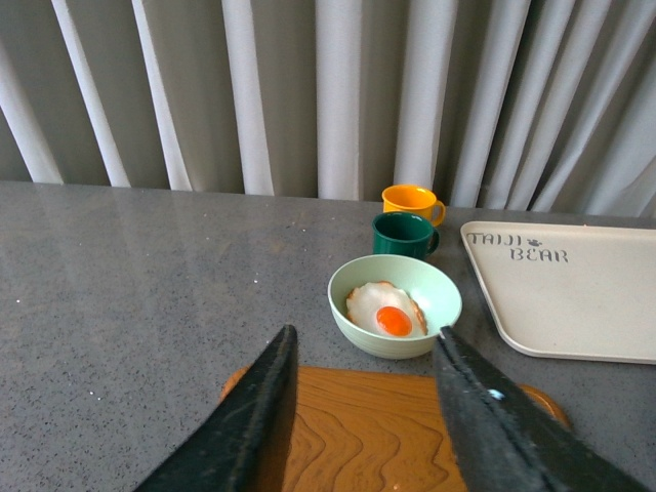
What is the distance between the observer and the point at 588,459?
0.06 meters

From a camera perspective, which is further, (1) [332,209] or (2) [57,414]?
(1) [332,209]

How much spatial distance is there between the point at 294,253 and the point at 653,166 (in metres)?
0.56

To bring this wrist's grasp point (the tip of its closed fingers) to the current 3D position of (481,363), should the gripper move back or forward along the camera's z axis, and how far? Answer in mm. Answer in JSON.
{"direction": "back", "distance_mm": 18}

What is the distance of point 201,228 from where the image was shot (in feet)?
2.03

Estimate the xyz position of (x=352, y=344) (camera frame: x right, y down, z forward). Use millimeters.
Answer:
(25, 94, 415)

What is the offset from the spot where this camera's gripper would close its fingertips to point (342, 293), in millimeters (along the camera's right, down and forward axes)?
(7, 22, 328)

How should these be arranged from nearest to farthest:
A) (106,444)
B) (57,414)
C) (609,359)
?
(106,444), (57,414), (609,359)

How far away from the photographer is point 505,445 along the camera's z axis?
0.212ft

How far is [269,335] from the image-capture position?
0.42 m

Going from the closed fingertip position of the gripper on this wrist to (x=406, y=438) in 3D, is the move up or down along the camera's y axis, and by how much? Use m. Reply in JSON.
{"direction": "down", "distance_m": 0.124}

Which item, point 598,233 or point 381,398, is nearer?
point 381,398

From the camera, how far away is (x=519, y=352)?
0.41 meters

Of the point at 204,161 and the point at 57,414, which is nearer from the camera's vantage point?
the point at 57,414

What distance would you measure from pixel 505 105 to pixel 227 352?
52.6 cm

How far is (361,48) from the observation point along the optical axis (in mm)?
543

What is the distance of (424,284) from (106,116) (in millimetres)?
558

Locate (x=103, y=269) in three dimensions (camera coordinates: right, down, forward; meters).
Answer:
(-0.289, 0.022, 0.524)

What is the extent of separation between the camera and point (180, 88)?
60.8cm

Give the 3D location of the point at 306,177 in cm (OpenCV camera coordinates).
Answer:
(-3.7, -13.3, 73.4)

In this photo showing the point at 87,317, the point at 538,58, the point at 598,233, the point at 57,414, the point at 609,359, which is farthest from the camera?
the point at 598,233

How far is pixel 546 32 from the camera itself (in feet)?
1.71

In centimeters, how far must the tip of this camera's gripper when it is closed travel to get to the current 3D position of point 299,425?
25.4

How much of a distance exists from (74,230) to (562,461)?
0.69 metres

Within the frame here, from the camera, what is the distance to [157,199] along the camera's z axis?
699 mm

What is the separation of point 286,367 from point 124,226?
62.1 centimetres

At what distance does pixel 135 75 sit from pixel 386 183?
44.6cm
